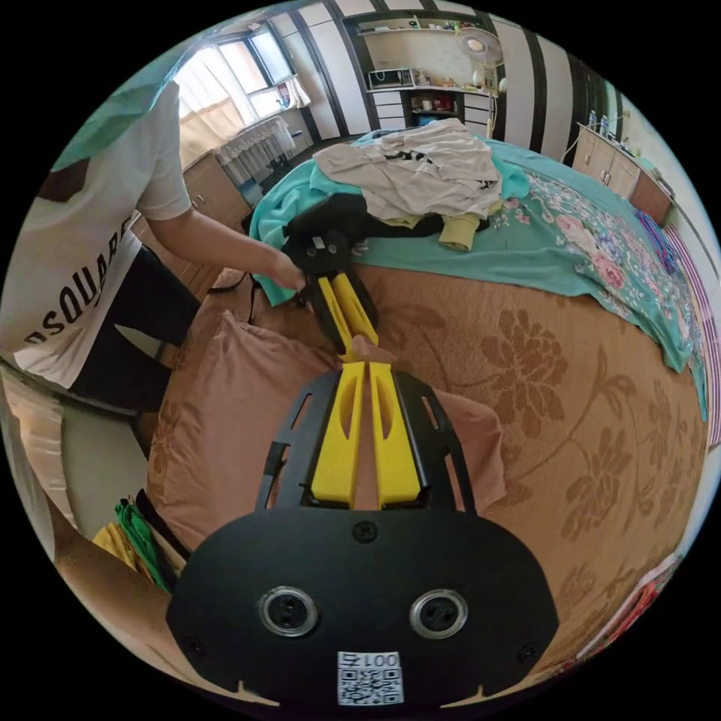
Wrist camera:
The point at x=543, y=312 vs the point at x=191, y=306: is the first one nearer the camera? True or false?
True.
Camera distance of the point at x=242, y=413?
41.5 centimetres.
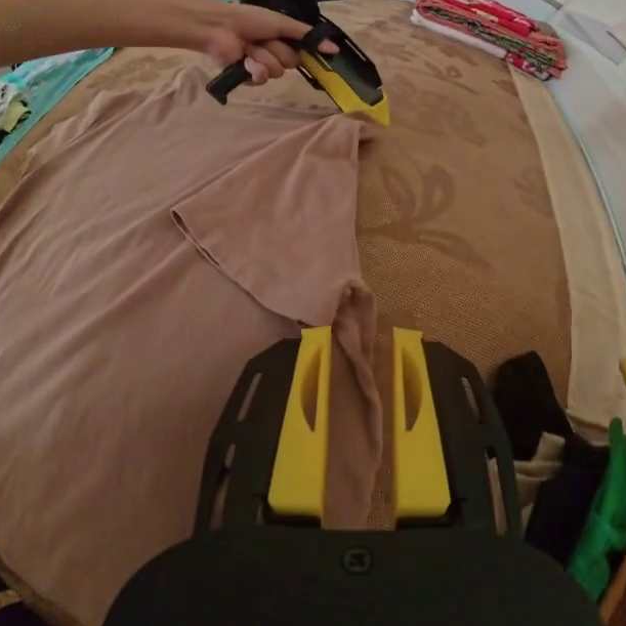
The point at x=374, y=507 vs the point at x=449, y=209: is the first one nearer the camera? True or false?
True.
Camera distance of the point at x=569, y=405?
22.4 centimetres.
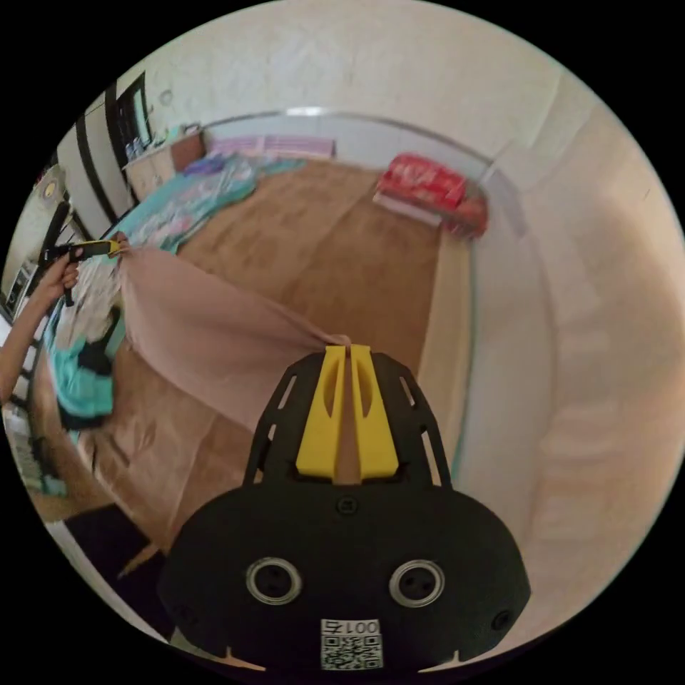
Camera distance of the point at x=331, y=217?
84.9 centimetres.
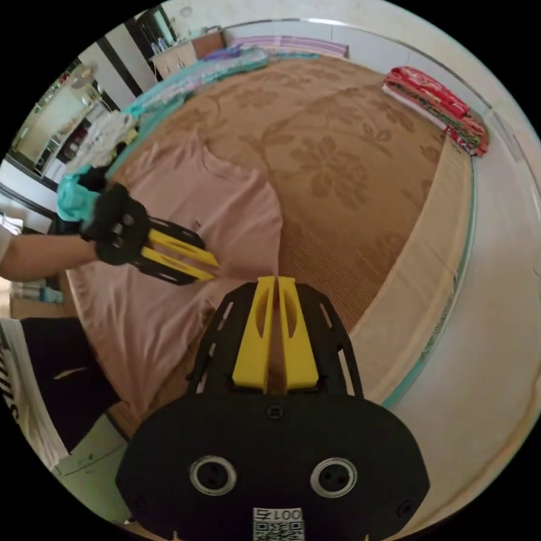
Camera distance of the point at x=170, y=338?
31.0 centimetres.
